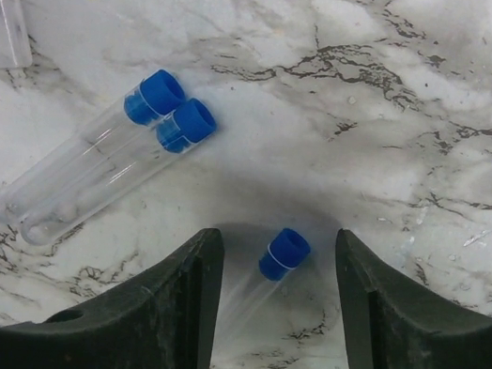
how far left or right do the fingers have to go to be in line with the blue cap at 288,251 0.4 centimeters right.
